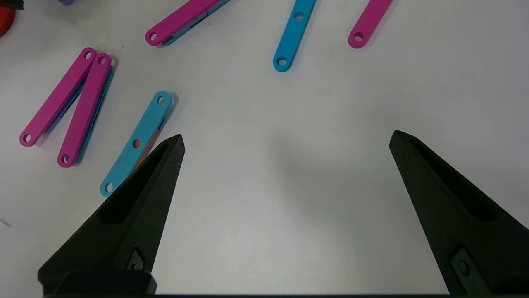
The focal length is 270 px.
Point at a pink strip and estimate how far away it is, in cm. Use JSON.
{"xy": [59, 96], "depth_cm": 29.1}
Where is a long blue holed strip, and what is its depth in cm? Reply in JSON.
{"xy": [298, 18], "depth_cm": 27.2}
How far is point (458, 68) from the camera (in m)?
0.239
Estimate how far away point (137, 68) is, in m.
0.295
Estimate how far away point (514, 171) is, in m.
0.218
